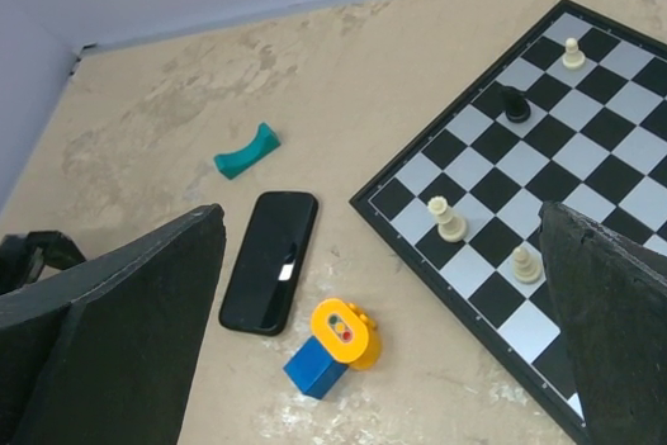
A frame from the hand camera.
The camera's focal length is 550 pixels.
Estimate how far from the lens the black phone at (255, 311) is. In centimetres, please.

53.9 cm from the camera.

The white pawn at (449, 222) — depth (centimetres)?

Close to 47.6 cm.

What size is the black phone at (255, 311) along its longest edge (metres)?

I'd guess 0.147 m.

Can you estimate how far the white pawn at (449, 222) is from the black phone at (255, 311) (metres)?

Roughly 0.215 m.

